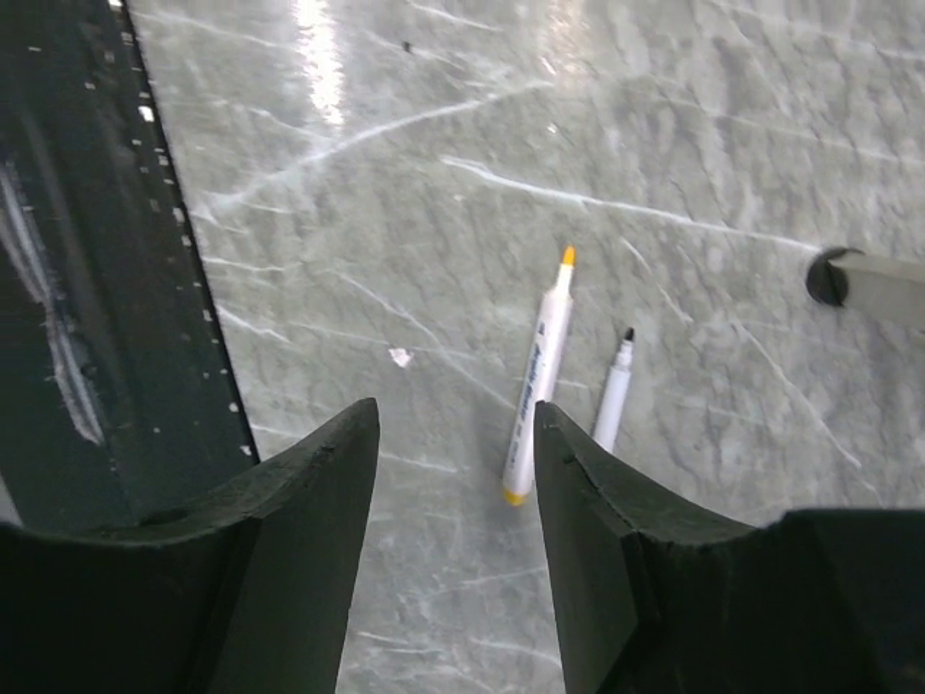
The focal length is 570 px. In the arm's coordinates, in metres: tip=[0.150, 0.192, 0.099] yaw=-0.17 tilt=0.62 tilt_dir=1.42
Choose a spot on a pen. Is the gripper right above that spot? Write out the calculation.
Pen: at (544, 360)
Spot straight below the gripper: (465, 332)
Error right in the picture ≈ 0.031 m
Error up in the picture ≈ -0.010 m
Picture right, in the arm's axes = (cos(yaw), sin(yaw)) = (cos(-0.17), sin(-0.17)) = (0.986, -0.169)
Picture up, in the arm's axes = (-sin(yaw), cos(yaw)) = (0.169, 0.986)
Move = error right × picture right + error up × picture up = 0.031 × (0.986, -0.169) + (-0.010) × (0.169, 0.986) = (0.029, -0.015) m
New position = tip + move = (0.150, 0.192) + (0.029, -0.015) = (0.179, 0.177) m
Length of the move = √(0.029² + (-0.015)²) = 0.033 m
Lined up (within 0.02 m)? 0.033 ≥ 0.02, so no
